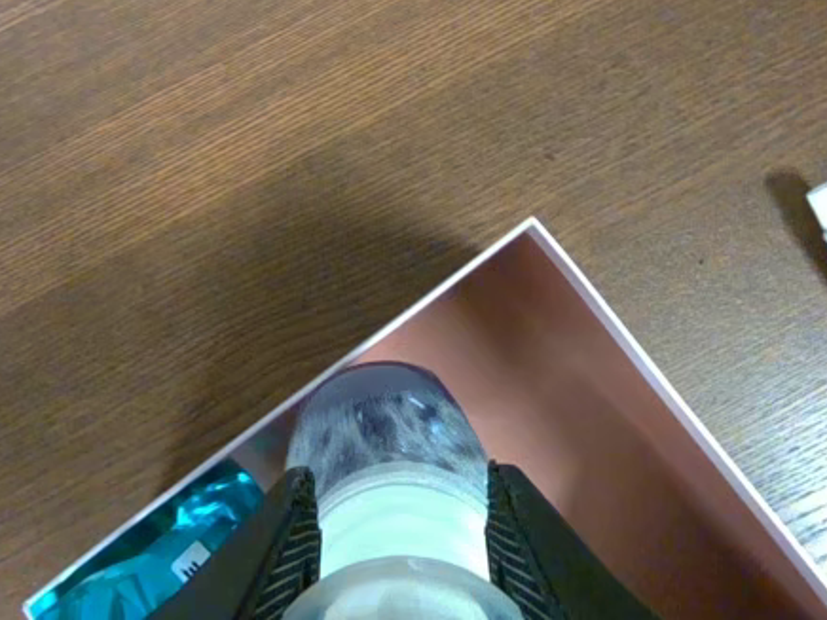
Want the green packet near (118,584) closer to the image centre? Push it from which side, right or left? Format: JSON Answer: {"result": "left"}
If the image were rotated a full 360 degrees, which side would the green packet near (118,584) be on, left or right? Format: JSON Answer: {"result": "left"}
